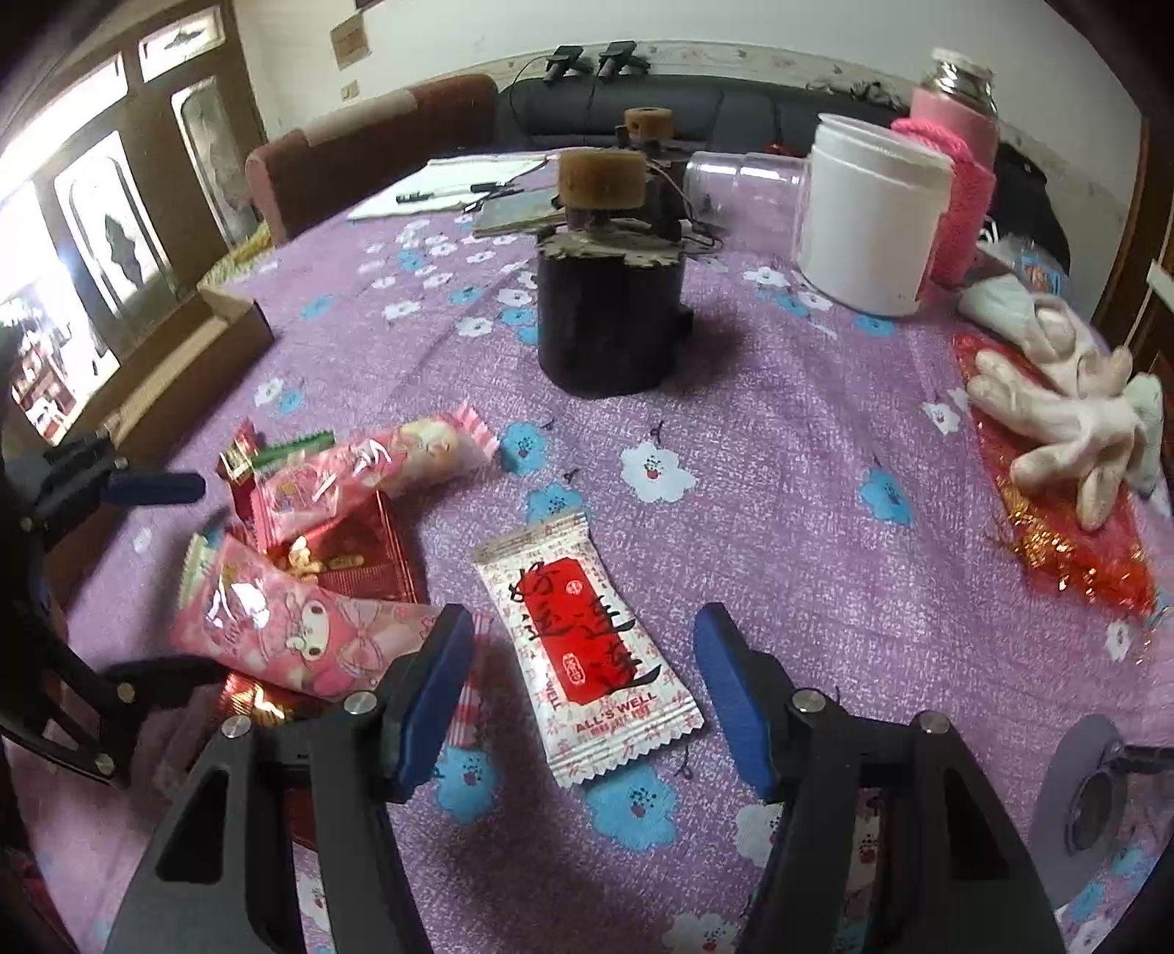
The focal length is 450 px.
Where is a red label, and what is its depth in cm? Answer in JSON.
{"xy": [577, 627], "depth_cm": 11.6}
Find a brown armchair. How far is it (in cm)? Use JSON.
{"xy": [323, 166], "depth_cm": 91.8}
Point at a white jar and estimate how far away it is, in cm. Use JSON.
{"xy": [878, 190], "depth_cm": 14.9}
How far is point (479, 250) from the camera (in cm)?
29.1
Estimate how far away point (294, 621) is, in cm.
9.8
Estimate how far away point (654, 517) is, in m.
0.15
